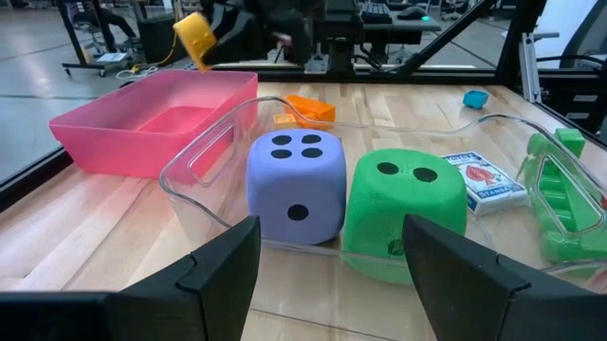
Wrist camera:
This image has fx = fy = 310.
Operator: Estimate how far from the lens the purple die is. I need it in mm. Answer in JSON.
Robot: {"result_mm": 233}
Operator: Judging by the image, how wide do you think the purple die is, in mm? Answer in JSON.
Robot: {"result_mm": 78}
